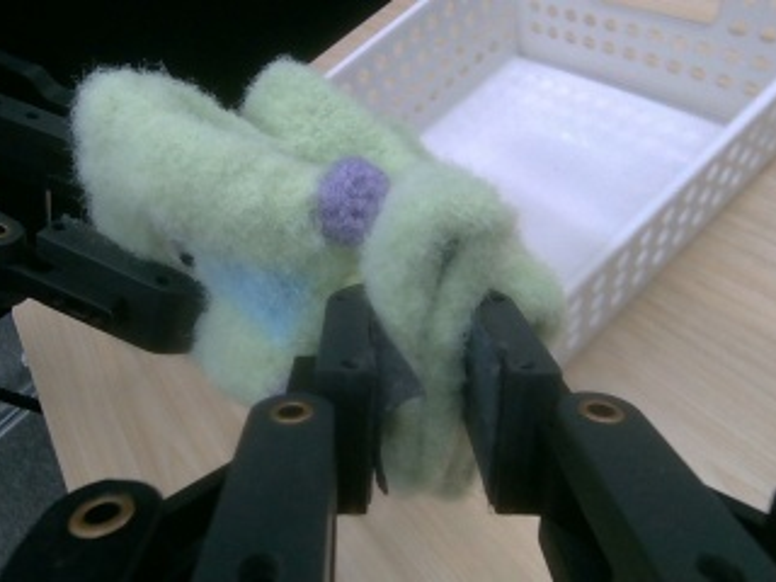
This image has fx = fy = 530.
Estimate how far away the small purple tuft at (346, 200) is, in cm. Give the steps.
Actual size ≈ 1.0 cm
Edges: (318, 186), (375, 214)
Size in pixels = √((375 - 318)² + (214 - 186)²) = 64 px
Distance = focal length · actual size / size in pixels = 530 · 1.0 / 64 = 8.3 cm
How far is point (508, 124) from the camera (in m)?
0.36
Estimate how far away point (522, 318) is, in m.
0.08
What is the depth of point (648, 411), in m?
0.24
